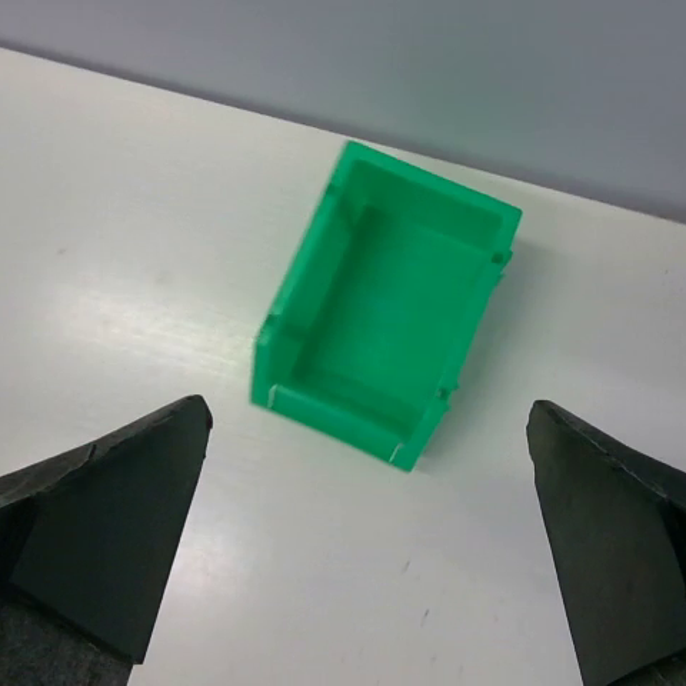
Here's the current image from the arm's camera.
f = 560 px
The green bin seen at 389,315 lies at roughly 0.417 m from the camera.
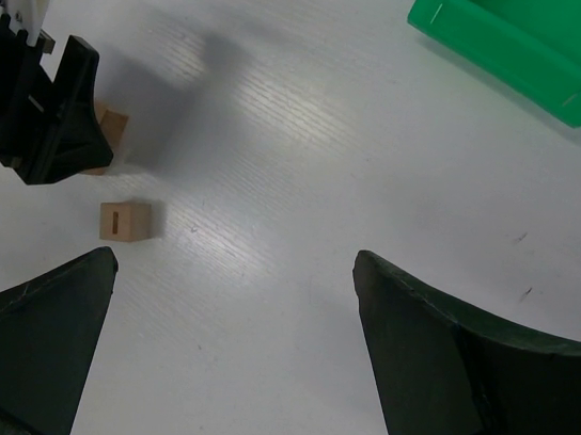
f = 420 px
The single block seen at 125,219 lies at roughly 0.335 m from the camera.
